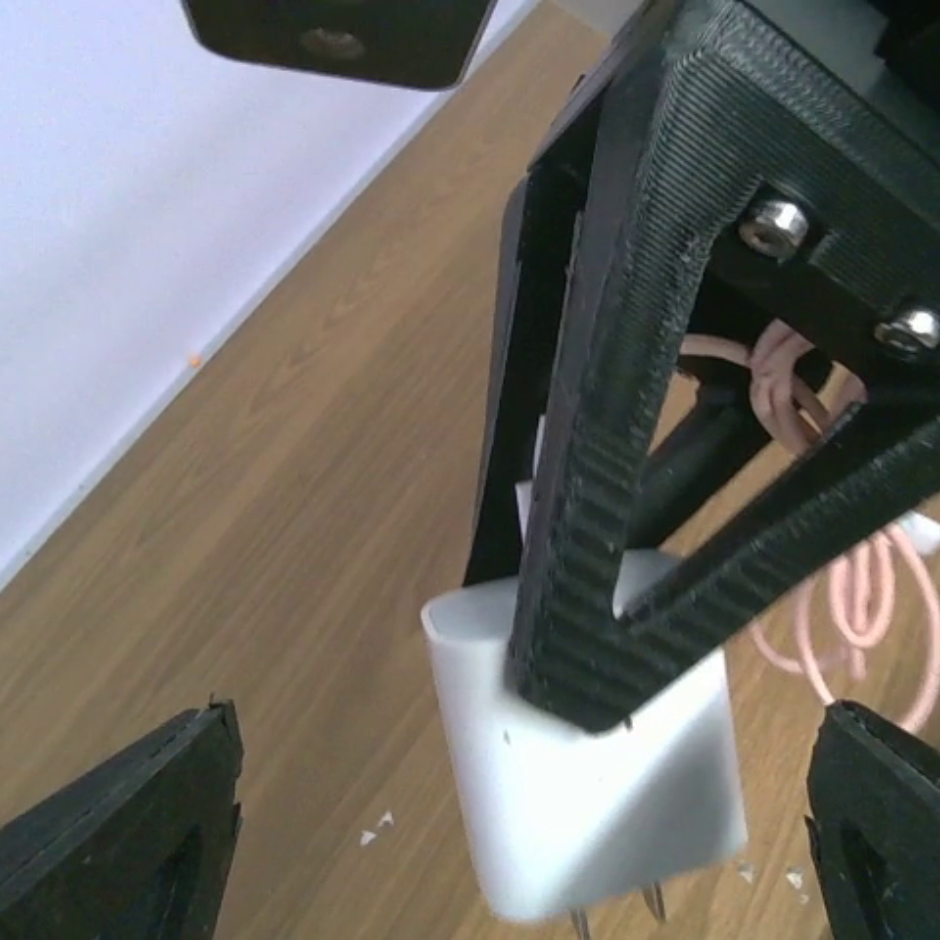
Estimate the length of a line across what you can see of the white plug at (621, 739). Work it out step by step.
Actual span ≈ 4.0 cm
Edges: (455, 775), (731, 717)
Span in pixels = √((731 - 455)² + (775 - 717)²) = 282 px
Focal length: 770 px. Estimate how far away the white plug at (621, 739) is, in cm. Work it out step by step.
Distance from the camera = focal length × actual span / span in pixels = 770 × 4.0 / 282 = 10.9 cm
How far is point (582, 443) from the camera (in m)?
0.086
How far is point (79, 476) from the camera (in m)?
0.427
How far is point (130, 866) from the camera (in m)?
0.070
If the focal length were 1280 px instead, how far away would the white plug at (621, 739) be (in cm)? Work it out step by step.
Distance from the camera = focal length × actual span / span in pixels = 1280 × 4.0 / 282 = 18.2 cm
